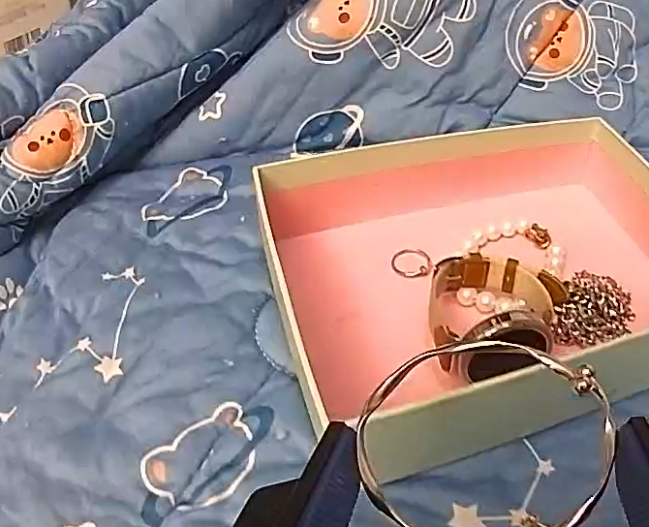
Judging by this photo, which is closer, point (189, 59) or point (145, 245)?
point (145, 245)

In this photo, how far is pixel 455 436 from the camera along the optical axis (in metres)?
0.201

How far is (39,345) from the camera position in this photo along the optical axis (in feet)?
0.863

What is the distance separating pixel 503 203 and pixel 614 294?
8.7 cm

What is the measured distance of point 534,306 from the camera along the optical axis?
250 millimetres

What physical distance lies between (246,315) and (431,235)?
0.348 ft

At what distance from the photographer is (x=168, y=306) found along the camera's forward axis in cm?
27.9

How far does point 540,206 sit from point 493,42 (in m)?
0.119

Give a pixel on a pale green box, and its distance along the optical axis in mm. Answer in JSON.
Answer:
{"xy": [571, 389], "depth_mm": 204}

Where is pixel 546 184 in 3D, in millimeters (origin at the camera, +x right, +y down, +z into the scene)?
(130, -48, 333)

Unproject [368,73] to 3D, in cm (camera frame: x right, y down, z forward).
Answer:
(2.4, -11.9, 36.1)

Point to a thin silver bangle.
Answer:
(594, 497)

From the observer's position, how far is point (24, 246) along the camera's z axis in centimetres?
31.8

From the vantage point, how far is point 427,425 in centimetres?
19.0

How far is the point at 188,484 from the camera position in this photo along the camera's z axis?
8.43 inches

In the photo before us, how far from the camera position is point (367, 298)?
28.1cm

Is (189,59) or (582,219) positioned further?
(189,59)

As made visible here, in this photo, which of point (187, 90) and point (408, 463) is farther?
point (187, 90)

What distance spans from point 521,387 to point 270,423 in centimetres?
10.1
